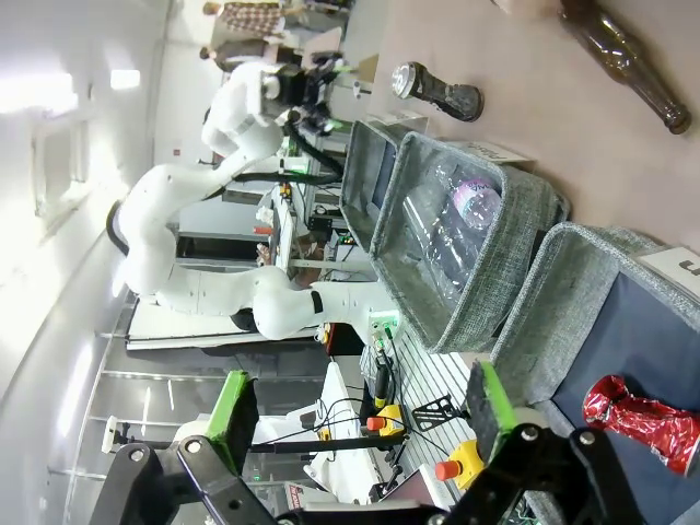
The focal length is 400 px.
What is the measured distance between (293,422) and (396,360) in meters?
0.532

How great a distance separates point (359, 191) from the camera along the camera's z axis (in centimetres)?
94.7

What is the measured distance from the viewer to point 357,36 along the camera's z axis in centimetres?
426.5

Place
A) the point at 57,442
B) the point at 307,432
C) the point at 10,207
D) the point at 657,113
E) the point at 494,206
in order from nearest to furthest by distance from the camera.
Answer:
the point at 657,113
the point at 494,206
the point at 307,432
the point at 10,207
the point at 57,442

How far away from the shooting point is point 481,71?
533mm

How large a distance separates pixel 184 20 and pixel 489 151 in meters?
5.767

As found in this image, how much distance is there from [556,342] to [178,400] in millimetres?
3711

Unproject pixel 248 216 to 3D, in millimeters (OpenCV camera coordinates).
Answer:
(-1398, -745, 5280)

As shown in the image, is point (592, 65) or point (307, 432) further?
point (307, 432)

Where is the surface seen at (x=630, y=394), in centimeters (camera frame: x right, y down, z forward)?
(24.0, 10.6, 26.8)

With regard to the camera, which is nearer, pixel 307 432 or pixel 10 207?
pixel 307 432

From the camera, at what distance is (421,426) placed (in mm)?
906

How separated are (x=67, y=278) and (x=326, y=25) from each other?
14.601ft

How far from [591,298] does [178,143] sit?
593.1cm

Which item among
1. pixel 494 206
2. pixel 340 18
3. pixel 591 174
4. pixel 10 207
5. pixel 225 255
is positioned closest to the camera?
pixel 591 174

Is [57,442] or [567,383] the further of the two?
[57,442]

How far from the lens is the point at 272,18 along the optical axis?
14.792 feet

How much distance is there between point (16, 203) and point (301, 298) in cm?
249.1

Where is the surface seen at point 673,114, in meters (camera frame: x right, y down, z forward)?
(0.260, -0.126, 0.223)

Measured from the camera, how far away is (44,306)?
8.022 feet

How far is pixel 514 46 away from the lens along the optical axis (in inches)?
17.90

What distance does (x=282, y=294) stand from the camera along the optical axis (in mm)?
982

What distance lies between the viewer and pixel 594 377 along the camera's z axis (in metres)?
0.330
